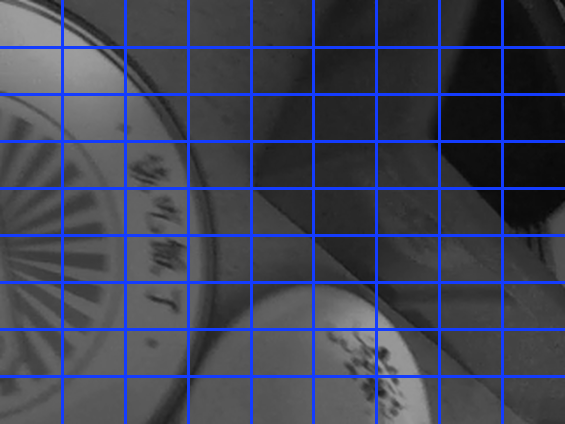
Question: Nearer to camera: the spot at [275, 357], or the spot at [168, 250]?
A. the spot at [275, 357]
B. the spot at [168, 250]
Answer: B

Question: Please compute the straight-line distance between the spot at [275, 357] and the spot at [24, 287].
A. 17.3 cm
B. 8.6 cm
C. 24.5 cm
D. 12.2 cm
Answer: D

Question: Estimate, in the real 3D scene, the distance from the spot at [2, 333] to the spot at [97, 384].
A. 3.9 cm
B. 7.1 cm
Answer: A

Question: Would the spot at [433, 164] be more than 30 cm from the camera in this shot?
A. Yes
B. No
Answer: B

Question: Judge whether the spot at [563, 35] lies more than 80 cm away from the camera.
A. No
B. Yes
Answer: A

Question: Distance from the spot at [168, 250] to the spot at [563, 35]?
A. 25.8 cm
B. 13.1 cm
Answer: A

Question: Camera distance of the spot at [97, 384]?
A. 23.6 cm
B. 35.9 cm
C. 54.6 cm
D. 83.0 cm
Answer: A

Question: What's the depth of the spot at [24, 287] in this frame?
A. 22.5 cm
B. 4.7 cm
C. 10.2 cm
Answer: A

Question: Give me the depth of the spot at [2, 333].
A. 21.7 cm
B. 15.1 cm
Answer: A

